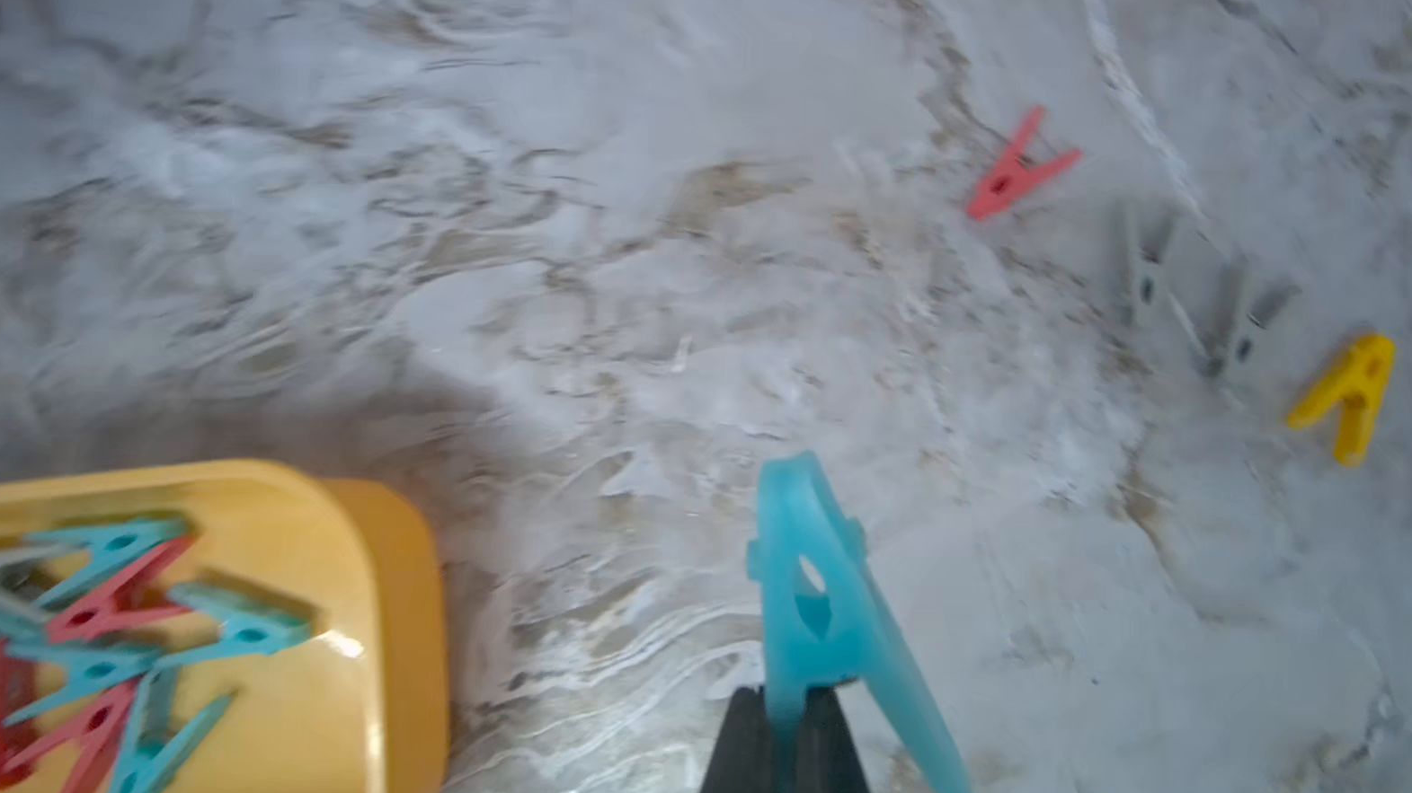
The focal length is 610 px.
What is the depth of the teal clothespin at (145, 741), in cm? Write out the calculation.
Real span ≈ 2.6 cm
Edge pixels: (125, 727), (181, 766)
Span in the image = √((181 − 125)² + (766 − 727)²) = 68 px
Distance = focal length × real span / span in the image = 610 × 2.6 / 68 = 23.3 cm
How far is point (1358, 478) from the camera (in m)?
0.28
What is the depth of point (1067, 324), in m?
0.28
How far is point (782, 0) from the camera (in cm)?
28.9
